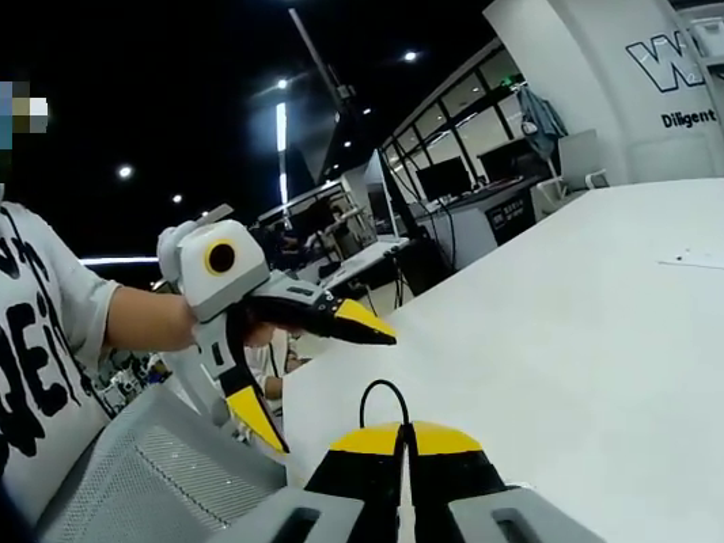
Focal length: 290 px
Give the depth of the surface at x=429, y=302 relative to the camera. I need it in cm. 58.1 cm from the camera.
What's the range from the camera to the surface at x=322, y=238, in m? Estimated at 3.957 m.
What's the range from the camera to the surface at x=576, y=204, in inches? 28.6 in or so.
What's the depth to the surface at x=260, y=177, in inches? The depth is 177.8 in.
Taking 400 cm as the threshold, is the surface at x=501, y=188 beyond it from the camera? no
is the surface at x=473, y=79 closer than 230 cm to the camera no
